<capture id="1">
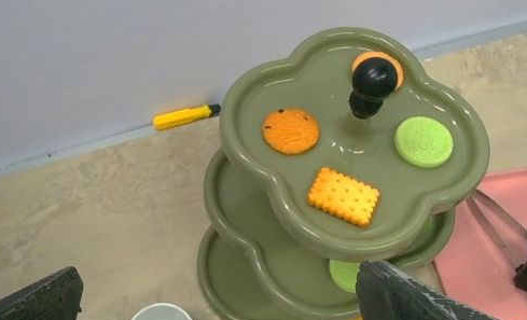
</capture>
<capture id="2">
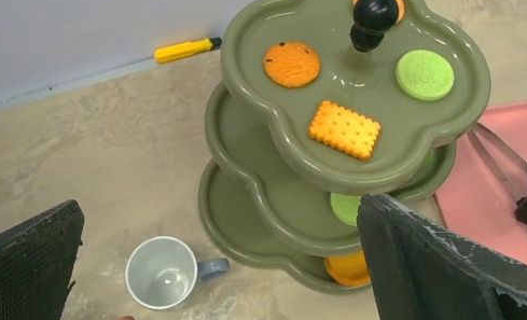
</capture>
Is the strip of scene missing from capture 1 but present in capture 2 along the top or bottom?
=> Bottom.
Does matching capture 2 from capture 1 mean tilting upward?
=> No.
